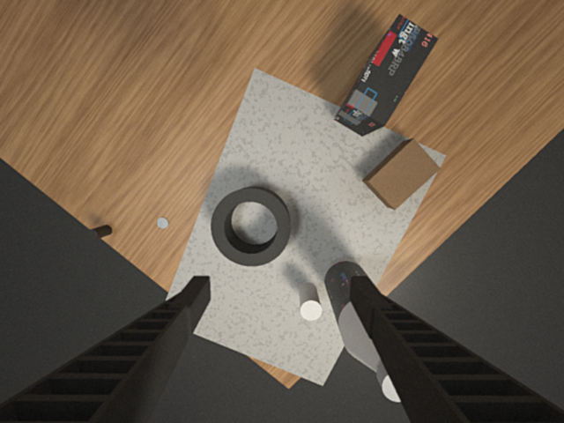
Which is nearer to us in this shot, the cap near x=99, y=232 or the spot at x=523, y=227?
cap near x=99, y=232
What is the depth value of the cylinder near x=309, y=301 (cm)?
35.0
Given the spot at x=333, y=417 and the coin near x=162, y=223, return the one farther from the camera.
spot at x=333, y=417
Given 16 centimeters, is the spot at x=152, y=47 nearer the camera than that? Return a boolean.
False
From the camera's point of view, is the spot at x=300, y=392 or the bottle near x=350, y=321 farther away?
spot at x=300, y=392
